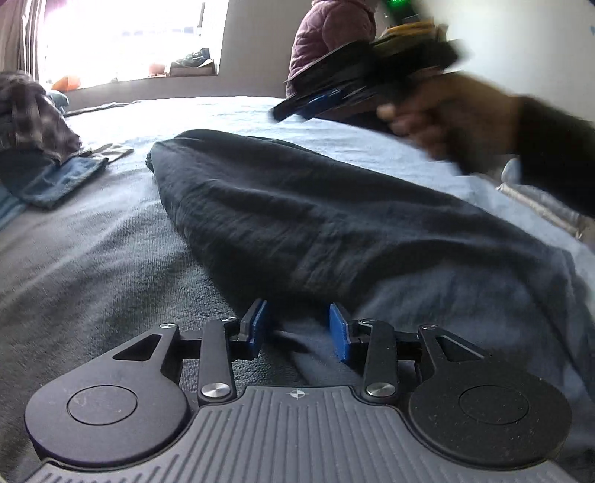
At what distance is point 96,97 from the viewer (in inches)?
53.21

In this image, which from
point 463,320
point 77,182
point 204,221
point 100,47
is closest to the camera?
point 463,320

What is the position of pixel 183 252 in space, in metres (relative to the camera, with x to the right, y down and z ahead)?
(-0.082, 0.006, 0.184)

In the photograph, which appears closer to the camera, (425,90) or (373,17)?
(425,90)

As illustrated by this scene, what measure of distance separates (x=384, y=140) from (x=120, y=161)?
23.45 inches

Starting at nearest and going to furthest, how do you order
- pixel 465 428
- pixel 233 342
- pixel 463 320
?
pixel 465 428 < pixel 233 342 < pixel 463 320

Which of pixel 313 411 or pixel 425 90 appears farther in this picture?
pixel 425 90

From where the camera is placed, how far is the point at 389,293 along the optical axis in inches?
6.59

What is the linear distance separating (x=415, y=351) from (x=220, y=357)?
0.216 feet

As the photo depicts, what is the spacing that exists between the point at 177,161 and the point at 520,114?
0.29 metres

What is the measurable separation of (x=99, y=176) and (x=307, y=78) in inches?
11.74

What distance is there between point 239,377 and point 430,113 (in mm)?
232

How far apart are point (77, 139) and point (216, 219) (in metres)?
0.44

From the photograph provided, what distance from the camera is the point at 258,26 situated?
1604 mm

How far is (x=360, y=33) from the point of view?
73.6 centimetres

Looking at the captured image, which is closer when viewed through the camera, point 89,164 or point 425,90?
point 425,90

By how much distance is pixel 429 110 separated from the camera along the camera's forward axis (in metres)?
0.19

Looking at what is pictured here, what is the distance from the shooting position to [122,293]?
5.59 inches

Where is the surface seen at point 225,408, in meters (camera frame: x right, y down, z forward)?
(-0.017, 0.037, 0.053)

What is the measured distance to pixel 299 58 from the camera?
85.9cm

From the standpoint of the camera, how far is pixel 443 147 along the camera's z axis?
8.18 inches

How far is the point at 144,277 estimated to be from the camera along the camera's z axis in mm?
156

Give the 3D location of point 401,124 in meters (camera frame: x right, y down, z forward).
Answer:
(0.092, -0.108, 0.224)
